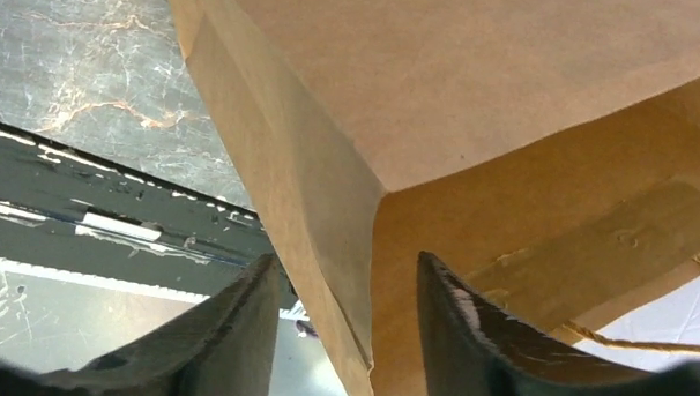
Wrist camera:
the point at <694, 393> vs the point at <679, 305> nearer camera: the point at <694, 393>
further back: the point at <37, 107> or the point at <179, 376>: the point at <37, 107>
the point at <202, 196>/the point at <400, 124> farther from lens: the point at <202, 196>
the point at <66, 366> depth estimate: 20.6 inches
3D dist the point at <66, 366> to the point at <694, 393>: 24.0 inches
